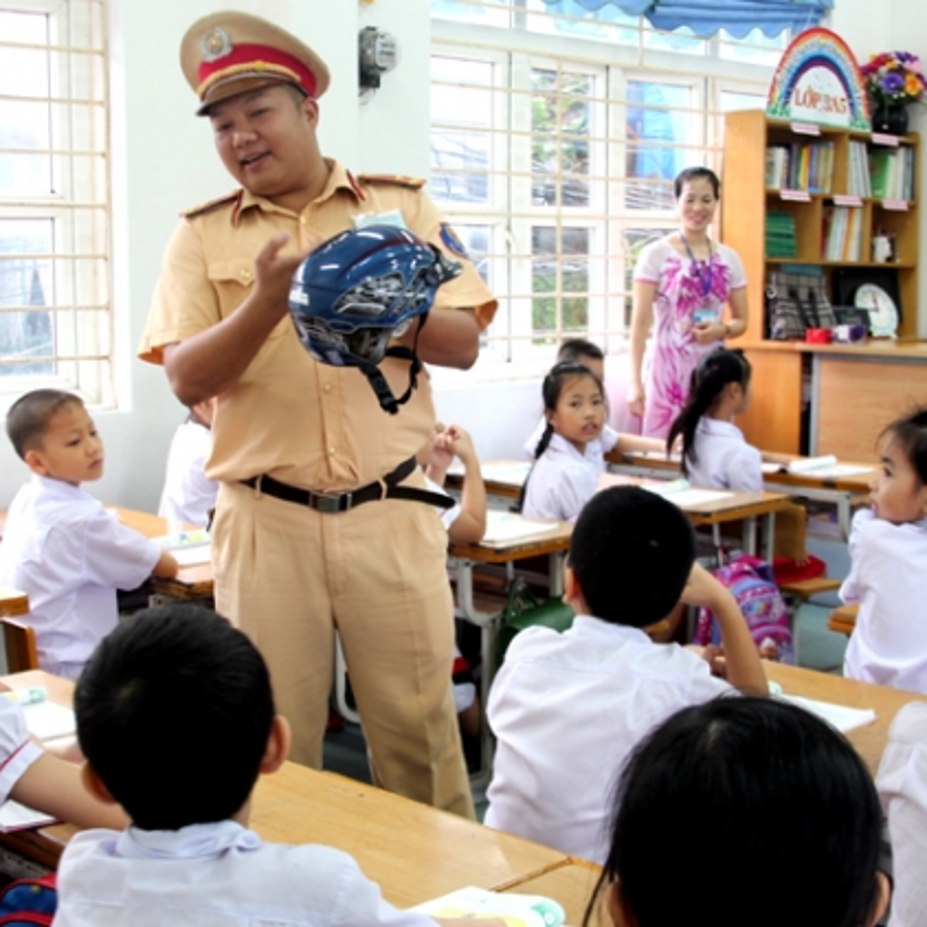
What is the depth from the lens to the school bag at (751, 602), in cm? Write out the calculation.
Edges: (762, 559), (763, 657)
Actual size across the view ~ 26.9 cm
Apparent size = sqrt((763 - 762)**2 + (657 - 559)**2) = 98 px
Focal length ~ 1430 px
Distance from the camera = focal length * actual size / apparent size = 1430 * 26.9 / 98 = 392.5 cm
